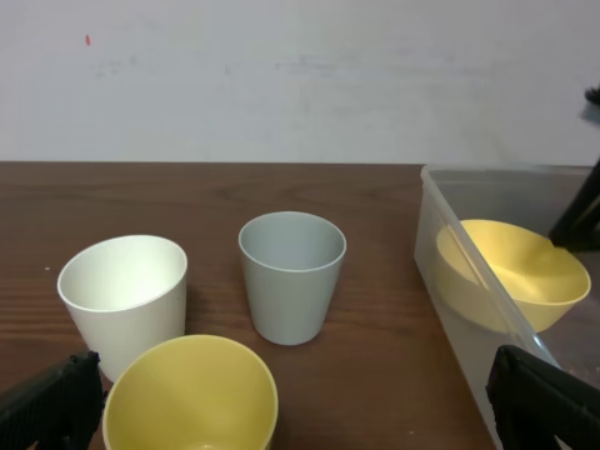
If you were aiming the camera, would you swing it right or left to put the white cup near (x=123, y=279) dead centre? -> left
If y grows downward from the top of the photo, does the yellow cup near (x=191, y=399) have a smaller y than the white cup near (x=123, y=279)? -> no
